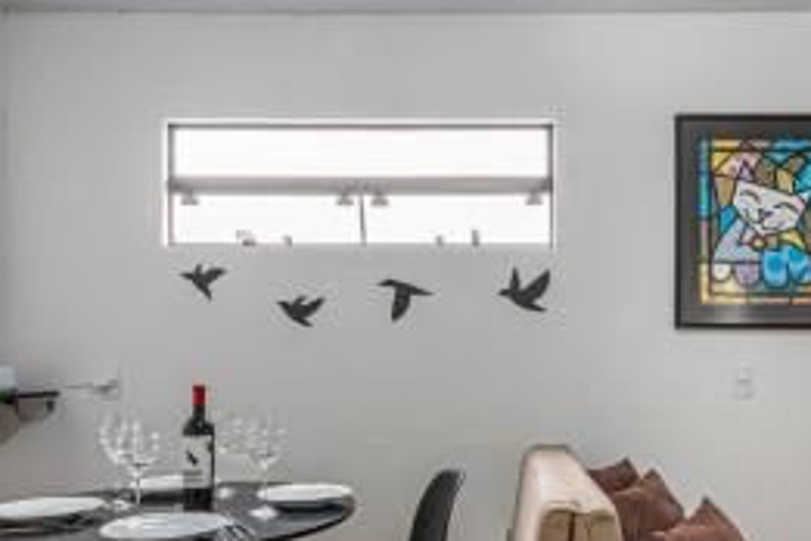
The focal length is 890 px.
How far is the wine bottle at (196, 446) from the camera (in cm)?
268.6
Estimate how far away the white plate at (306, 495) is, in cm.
277.9
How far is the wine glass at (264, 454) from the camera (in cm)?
300.0
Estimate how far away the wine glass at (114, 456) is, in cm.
275.2
